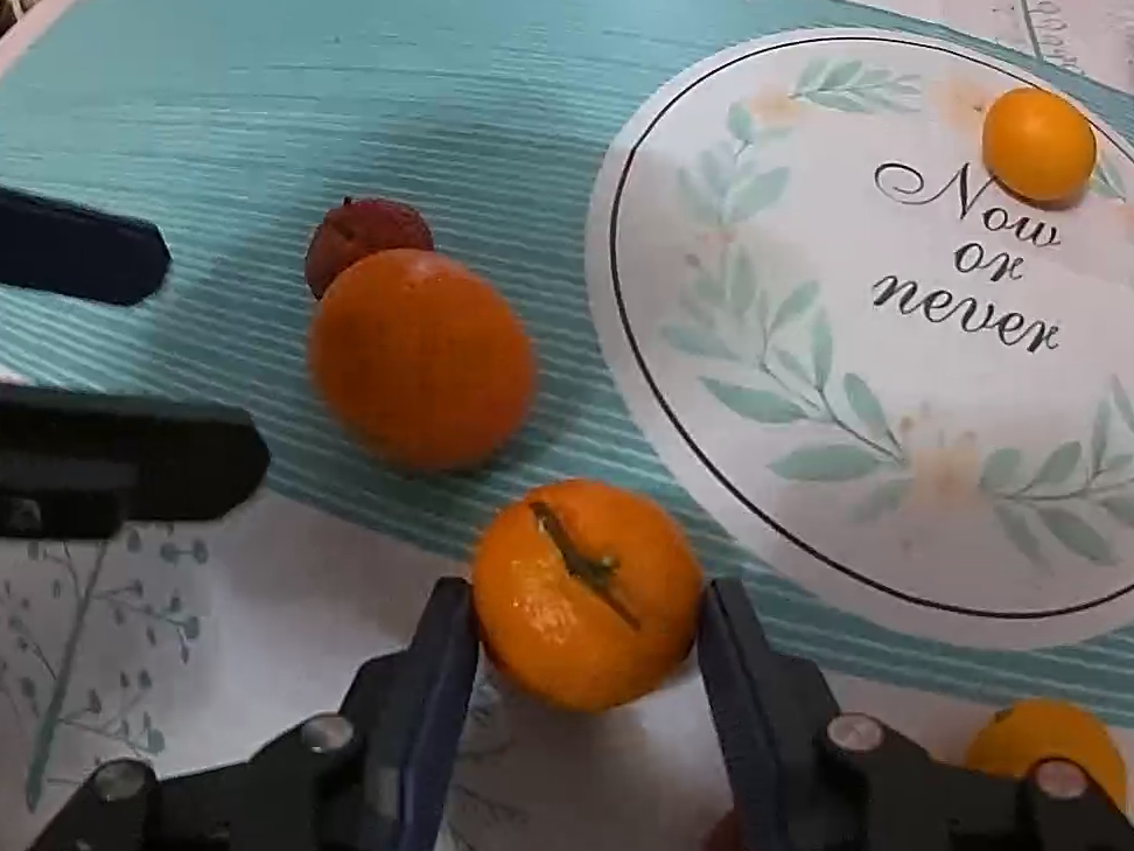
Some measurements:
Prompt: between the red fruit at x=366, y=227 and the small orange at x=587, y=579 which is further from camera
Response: The red fruit.

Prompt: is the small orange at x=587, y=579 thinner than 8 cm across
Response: Yes.

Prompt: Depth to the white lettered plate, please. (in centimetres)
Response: 14.8 cm.

